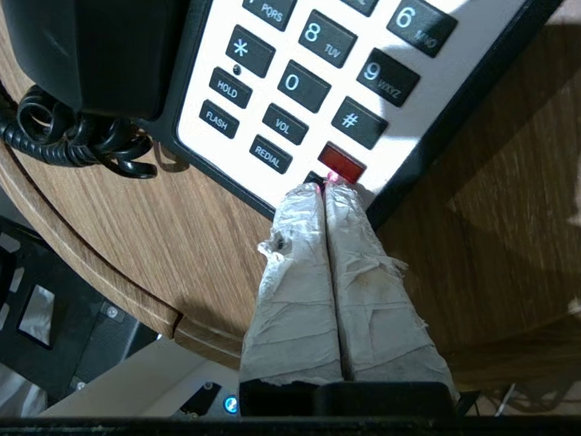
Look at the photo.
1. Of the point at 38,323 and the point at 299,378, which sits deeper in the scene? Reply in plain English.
I think the point at 38,323.
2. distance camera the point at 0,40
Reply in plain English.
Approximately 194 millimeters.
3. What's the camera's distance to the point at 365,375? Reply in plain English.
About 70 millimeters from the camera.
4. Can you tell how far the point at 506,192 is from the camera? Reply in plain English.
About 143 millimeters from the camera.
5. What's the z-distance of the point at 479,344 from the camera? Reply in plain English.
166 millimeters from the camera.
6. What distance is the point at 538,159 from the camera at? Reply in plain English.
Close to 135 millimeters.
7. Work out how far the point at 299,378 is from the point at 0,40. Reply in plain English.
Looks like 227 millimeters.
